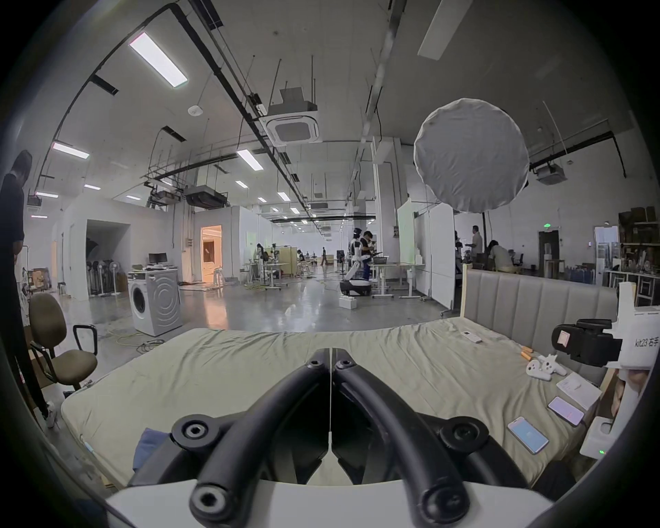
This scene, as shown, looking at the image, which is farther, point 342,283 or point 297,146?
point 297,146

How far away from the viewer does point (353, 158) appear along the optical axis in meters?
7.069

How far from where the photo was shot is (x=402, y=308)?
3.219 metres

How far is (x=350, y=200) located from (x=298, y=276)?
3860 mm

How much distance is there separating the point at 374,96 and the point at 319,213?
5416 millimetres

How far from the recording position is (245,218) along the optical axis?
7.092 m

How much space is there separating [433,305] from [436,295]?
18.2cm

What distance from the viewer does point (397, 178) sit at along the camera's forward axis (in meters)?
6.023

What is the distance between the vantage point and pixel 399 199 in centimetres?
604.8

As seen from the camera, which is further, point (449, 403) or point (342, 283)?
point (342, 283)

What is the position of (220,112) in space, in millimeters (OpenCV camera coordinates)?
(-3104, -4306, 3856)

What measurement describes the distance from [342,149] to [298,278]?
5218 mm

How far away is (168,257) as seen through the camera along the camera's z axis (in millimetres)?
5900

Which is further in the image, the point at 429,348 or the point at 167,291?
the point at 167,291

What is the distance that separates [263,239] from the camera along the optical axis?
780.1cm

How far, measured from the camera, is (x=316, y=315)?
3112 millimetres

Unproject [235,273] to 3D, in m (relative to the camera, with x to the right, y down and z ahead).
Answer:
(-3.495, 0.308, 6.708)
